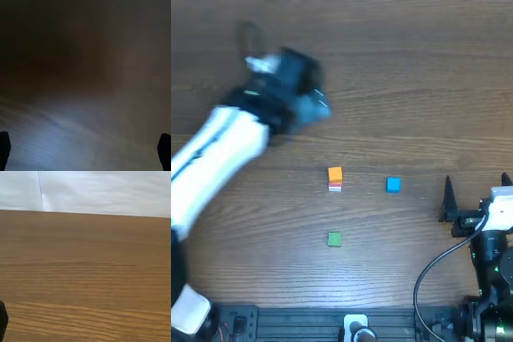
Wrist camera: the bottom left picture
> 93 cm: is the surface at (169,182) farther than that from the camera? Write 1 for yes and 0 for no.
0
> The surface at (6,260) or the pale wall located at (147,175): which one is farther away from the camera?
The pale wall located at (147,175) is farther.
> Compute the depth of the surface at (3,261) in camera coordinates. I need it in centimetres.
The depth is 42.8 cm.
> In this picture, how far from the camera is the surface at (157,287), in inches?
Depth: 13.8 in.
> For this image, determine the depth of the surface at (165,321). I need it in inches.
Somewhere near 11.3 in.
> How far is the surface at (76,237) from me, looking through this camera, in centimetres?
The depth is 50.7 cm.
